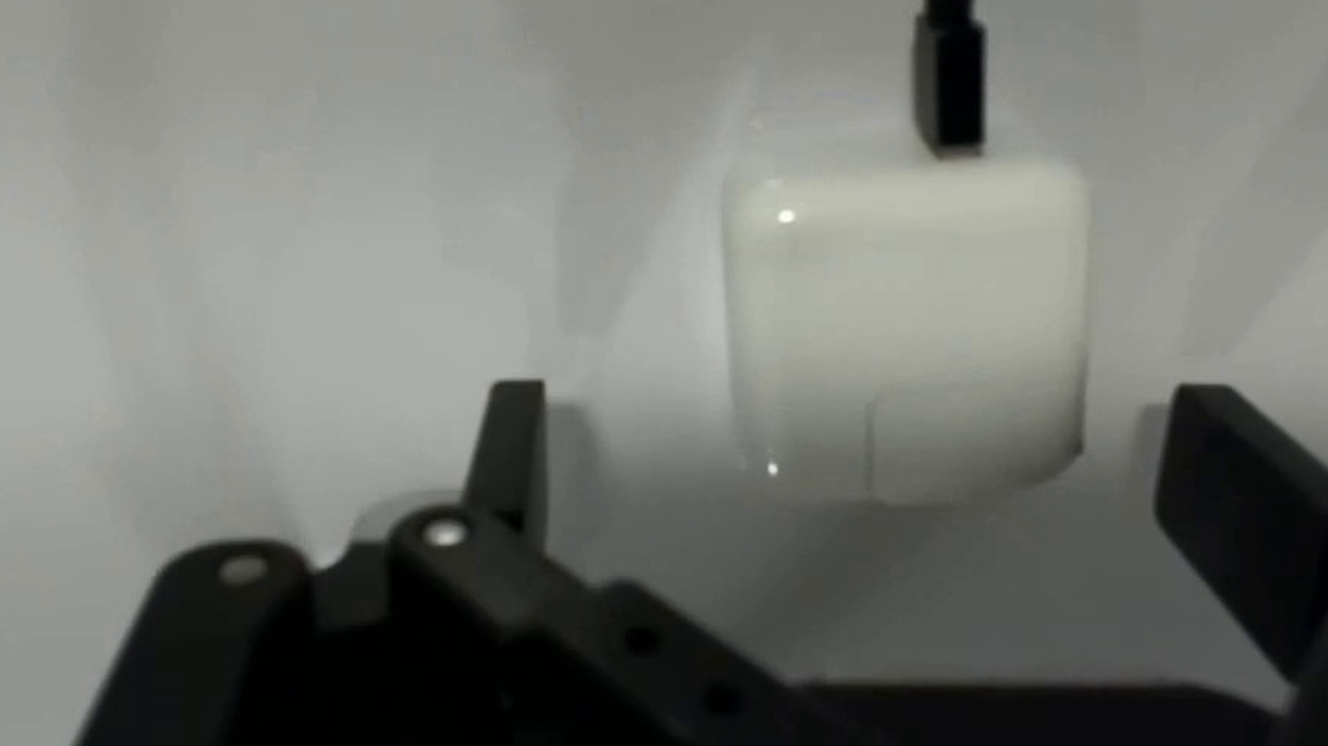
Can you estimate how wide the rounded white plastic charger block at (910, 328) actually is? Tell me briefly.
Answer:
Just about 4.6 centimetres.
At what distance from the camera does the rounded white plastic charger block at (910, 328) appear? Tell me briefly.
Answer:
Looks like 14.7 centimetres.
